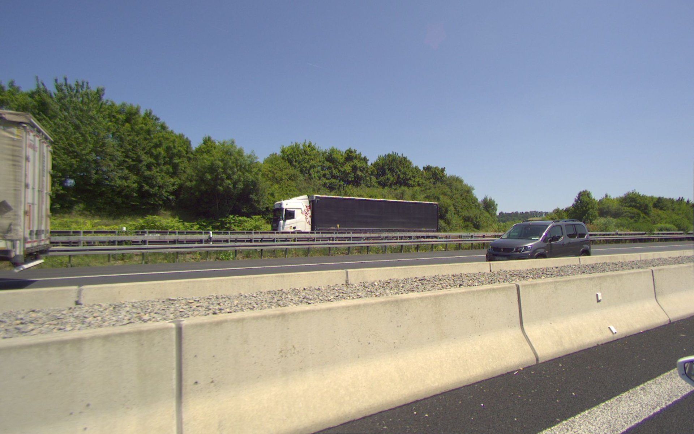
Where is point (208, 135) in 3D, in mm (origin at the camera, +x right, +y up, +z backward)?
(-18689, 10653, -47169)

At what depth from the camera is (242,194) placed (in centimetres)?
4163

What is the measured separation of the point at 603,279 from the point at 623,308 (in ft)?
1.90

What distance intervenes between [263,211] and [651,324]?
130 feet

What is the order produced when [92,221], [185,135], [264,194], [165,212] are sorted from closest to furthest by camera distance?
[92,221] → [165,212] → [264,194] → [185,135]

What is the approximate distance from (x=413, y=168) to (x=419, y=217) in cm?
2747

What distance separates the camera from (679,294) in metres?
6.32

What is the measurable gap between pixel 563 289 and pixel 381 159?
53.9 meters

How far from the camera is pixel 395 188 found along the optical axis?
5396 cm

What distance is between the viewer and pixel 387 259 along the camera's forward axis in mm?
16000

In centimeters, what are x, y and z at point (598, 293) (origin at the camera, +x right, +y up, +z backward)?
(349, -100, -499)

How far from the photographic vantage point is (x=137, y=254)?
617 inches

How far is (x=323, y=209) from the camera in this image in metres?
29.4

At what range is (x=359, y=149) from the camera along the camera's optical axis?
192 feet

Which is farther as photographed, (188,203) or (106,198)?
(188,203)

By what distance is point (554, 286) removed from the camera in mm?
4457

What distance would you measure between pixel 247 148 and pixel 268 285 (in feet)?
118

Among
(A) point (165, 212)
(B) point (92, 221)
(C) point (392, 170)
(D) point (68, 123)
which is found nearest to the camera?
(B) point (92, 221)

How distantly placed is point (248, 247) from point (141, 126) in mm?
24097

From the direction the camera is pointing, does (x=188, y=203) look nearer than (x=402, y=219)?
No

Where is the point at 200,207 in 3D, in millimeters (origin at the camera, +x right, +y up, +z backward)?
(-15892, 1230, -37945)

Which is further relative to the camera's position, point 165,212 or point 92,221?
point 165,212

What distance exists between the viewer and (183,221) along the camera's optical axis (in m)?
34.9
